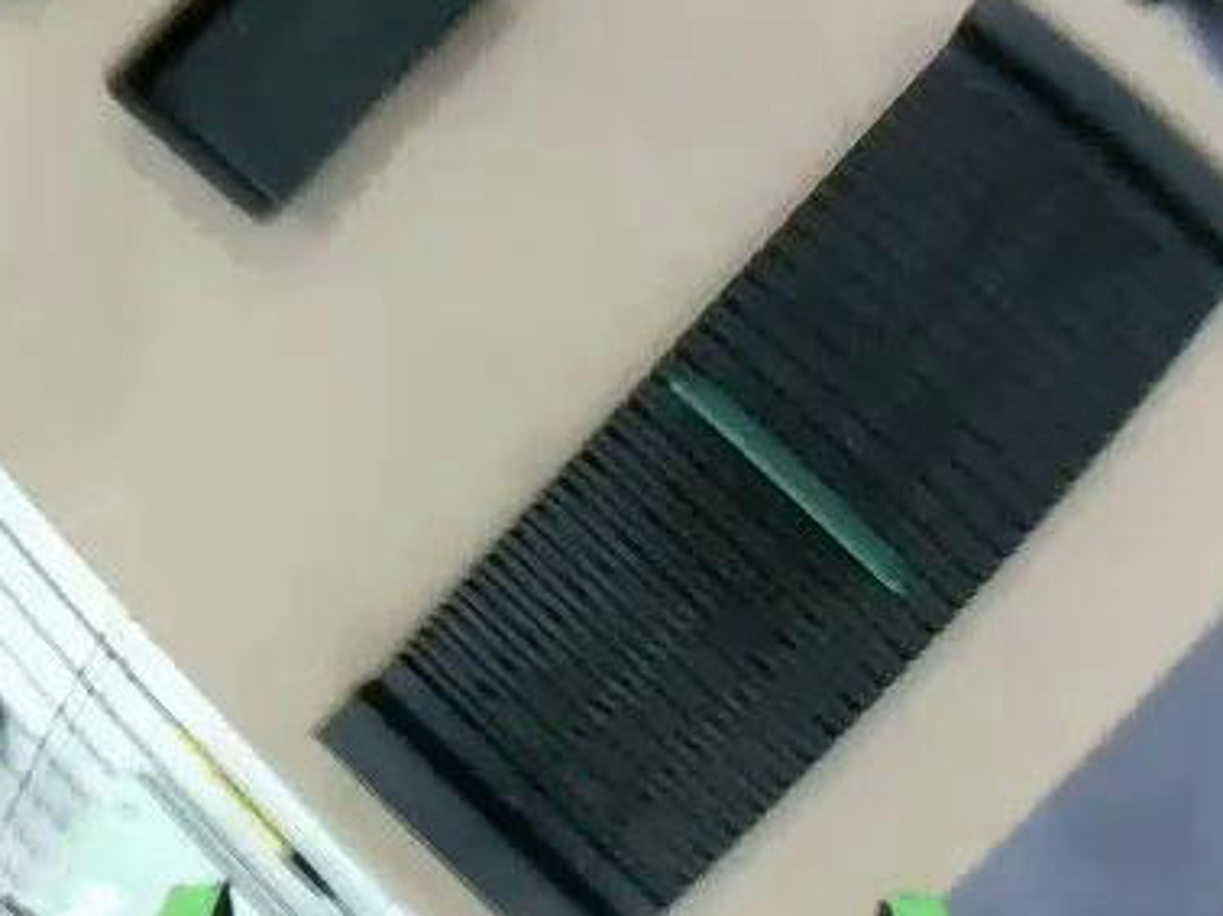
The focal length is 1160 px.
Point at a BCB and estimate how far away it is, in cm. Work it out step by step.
Position in the image: (784, 483)
Opposite edges: (678, 372), (911, 586)
Span in the image = √((911 - 678)² + (586 - 372)²) = 316 px
Physical span ≈ 14.3 cm
Depth = focal length · physical span / span in the image = 1160 · 14.3 / 316 = 52.5 cm
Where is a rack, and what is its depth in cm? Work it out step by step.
Position in the image: (930, 367)
Opposite edges: (661, 364), (945, 623)
Span in the image = √((945 - 661)² + (623 - 364)²) = 384 px
Physical span ≈ 17.5 cm
Depth = focal length · physical span / span in the image = 1160 · 17.5 / 384 = 52.9 cm
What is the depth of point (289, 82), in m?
0.566
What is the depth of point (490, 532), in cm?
55.6
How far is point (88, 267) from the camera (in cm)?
58.8
